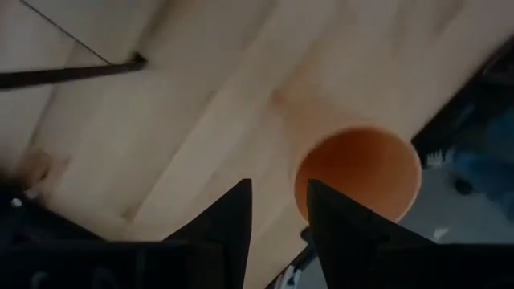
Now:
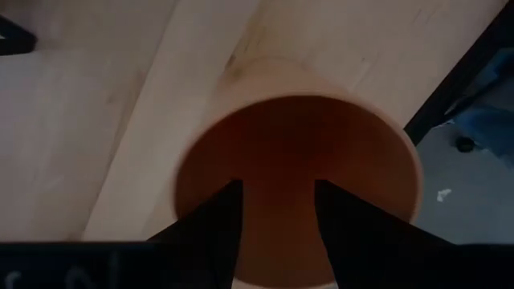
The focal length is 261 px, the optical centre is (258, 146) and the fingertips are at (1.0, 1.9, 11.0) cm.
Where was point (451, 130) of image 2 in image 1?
[452, 174]
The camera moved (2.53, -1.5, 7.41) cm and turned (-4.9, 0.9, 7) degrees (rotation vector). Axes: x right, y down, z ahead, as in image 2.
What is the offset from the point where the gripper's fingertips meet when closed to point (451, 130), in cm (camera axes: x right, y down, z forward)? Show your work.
In image 1: (452, 174)
Lens distortion: small
Without the rotation = (452, 174) rotated by (4.9, -0.9, -7) degrees = (446, 128)
Shift in x = 446 - 451 = -5 px, too small to triangulate
Depth: about 22.6 cm
Right of the camera: about 16.9 cm
Down from the camera: about -1.4 cm
From the fingertips = (right, down, depth) - fingertips = (16.9, -1.4, 22.6) - (1.0, 1.9, 11.0) = (15.9, -3.3, 11.6) cm
Between the fingers? no
